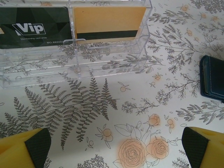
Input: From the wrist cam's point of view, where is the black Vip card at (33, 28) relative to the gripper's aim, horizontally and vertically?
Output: 9.3 cm to the left and 6.2 cm up.
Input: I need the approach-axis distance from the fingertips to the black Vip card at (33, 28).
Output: About 9.6 cm.
